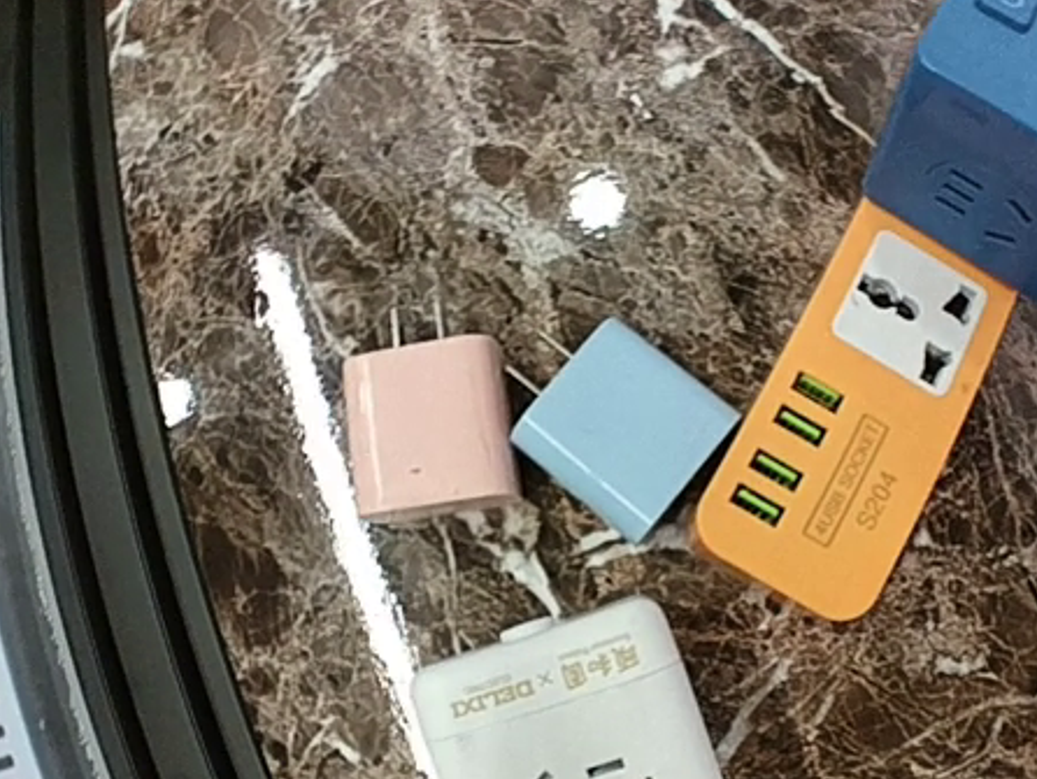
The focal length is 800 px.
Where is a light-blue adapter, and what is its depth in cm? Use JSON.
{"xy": [621, 429], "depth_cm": 19.2}
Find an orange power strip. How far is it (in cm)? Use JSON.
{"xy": [859, 410], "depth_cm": 18.4}
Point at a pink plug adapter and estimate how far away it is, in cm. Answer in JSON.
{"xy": [426, 429], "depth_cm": 19.5}
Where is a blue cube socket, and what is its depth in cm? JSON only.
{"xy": [1033, 108], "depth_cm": 13.2}
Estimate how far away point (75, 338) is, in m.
0.237
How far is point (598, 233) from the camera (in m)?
0.229
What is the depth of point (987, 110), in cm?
13.6
